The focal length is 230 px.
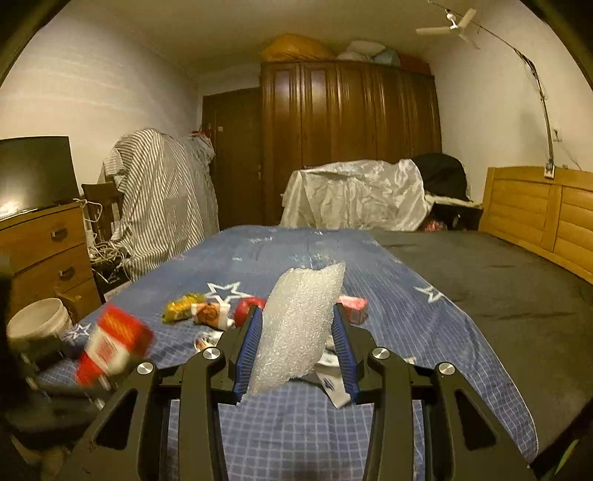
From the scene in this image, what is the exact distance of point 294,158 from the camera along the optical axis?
2.048 metres

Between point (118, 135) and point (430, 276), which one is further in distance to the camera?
point (118, 135)

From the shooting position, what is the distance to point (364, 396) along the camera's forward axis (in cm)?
6.5

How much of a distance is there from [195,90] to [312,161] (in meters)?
1.923

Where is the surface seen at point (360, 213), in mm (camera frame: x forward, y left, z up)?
(1591, -456, 291)

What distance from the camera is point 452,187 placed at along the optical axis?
1.471m

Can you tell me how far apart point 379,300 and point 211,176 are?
2.646 metres

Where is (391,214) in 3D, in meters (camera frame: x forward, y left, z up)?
(1.552, -0.684, 0.288)

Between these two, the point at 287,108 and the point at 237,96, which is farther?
the point at 237,96

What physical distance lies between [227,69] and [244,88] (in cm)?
40.9

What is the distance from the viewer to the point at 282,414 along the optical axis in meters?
0.227

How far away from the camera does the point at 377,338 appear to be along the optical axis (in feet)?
1.286

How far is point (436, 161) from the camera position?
1602mm

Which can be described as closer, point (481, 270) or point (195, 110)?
point (481, 270)

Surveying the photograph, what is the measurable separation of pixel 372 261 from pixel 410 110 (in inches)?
78.76

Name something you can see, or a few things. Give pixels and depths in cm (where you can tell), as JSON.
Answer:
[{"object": "yellow wrapper", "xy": [182, 302], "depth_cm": 43.9}, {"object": "white bucket", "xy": [39, 324]}, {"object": "blue quilt", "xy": [408, 315], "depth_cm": 46.5}, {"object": "wooden headboard", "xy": [537, 215]}, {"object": "wooden dresser", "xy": [41, 252]}, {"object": "red apple", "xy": [246, 305]}]

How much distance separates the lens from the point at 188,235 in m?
1.681

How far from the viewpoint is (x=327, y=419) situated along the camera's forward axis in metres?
0.217
